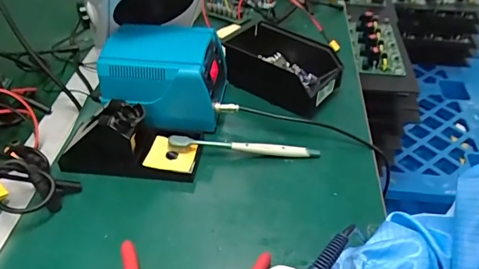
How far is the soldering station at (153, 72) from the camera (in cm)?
55.6
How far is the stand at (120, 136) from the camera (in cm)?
49.2
